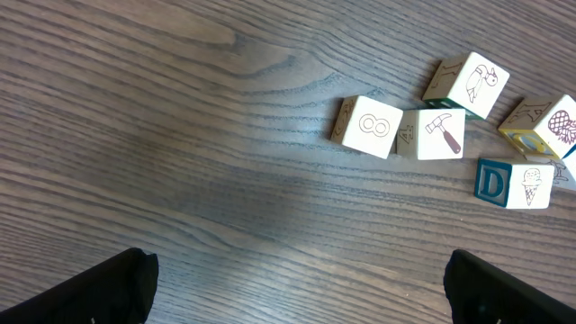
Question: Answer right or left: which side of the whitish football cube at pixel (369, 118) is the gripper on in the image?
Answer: Left.

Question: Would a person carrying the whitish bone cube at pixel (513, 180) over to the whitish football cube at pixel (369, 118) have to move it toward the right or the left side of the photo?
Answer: Left.

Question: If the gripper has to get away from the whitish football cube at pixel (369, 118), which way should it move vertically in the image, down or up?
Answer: Down.

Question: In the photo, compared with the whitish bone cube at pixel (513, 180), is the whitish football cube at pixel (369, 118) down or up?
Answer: Up.

